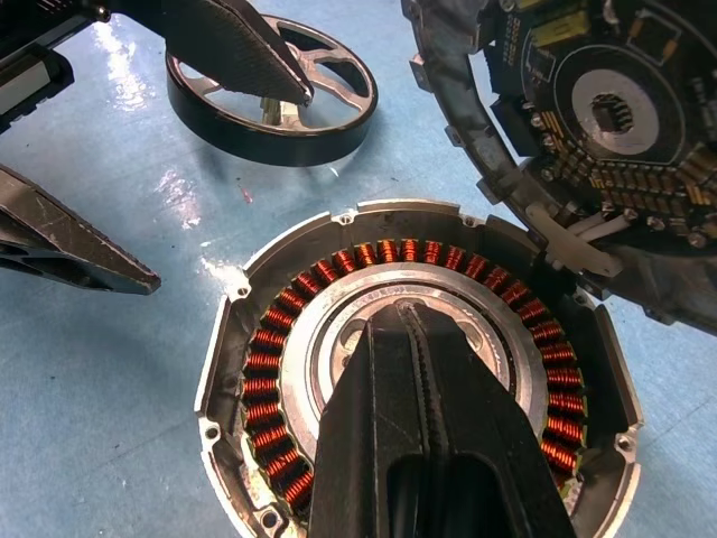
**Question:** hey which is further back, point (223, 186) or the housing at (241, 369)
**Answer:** The more distant is point (223, 186).

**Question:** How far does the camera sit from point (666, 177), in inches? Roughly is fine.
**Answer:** 3 inches from the camera.

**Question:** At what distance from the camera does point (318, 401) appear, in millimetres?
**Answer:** About 105 millimetres from the camera.

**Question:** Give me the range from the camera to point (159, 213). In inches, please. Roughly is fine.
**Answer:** The camera is 7 inches from point (159, 213).

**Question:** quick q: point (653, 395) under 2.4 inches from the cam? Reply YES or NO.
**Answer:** NO

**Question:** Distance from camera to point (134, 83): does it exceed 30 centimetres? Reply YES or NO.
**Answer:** NO

